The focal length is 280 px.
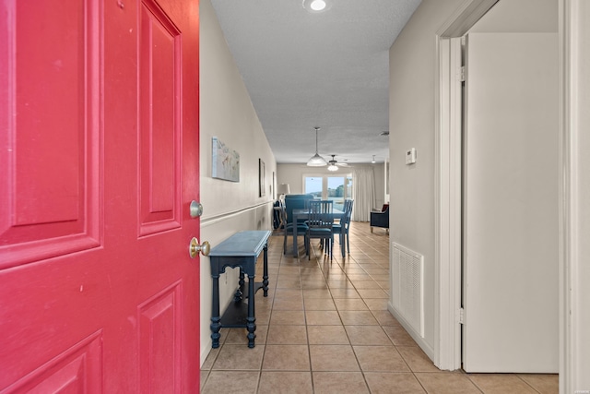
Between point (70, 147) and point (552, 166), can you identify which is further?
point (552, 166)

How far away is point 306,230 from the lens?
16.4ft

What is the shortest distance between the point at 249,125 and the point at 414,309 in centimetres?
288

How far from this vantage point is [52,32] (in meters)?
0.46

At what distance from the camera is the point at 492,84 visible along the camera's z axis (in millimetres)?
1629

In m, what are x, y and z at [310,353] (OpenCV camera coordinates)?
(0.10, 1.04, 1.88)

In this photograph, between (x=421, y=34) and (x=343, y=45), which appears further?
(x=343, y=45)

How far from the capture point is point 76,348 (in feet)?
1.64

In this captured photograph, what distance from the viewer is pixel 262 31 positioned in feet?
7.31

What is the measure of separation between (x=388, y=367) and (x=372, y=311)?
830 mm

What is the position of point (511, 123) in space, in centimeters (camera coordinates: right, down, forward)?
(125, -42, 163)

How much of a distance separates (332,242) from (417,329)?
2.82 m

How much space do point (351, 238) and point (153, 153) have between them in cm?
653

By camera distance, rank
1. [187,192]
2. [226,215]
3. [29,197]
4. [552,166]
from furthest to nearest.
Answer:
[226,215] > [552,166] > [187,192] > [29,197]

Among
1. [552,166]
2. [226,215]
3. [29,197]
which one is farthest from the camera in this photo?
[226,215]

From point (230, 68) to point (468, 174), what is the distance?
2136 millimetres

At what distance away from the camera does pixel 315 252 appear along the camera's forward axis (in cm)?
517

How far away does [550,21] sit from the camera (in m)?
1.62

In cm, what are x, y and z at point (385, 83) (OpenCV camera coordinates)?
(106, -132, 329)

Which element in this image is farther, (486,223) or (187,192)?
(486,223)

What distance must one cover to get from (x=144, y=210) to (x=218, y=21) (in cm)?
197

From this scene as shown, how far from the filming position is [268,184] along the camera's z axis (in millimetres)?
6887

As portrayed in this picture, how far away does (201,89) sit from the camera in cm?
176
